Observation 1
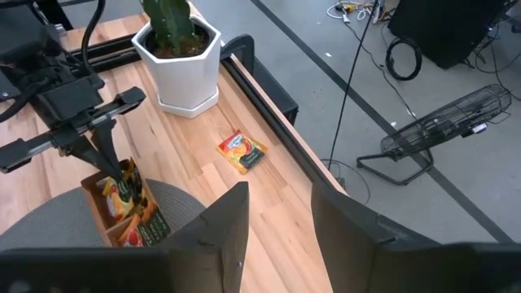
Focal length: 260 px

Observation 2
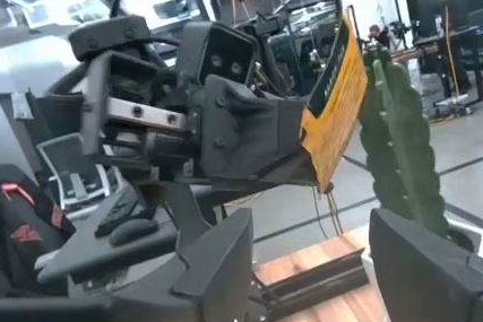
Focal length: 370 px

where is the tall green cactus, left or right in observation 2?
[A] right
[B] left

[A]

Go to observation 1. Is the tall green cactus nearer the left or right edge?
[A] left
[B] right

[A]

